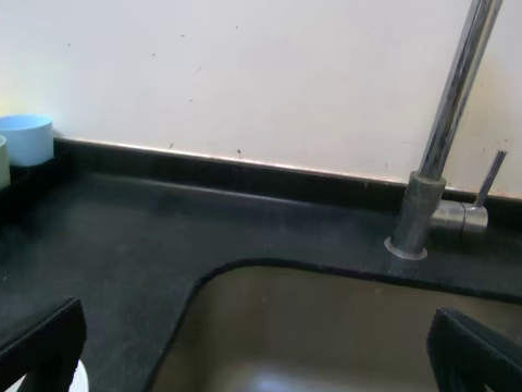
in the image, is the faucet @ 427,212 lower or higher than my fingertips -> higher
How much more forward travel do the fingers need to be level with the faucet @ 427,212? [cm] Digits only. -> 25.8
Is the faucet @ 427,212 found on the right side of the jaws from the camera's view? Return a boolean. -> true
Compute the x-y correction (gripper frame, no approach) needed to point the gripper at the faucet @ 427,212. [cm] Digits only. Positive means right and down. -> (17.4, 11.9)
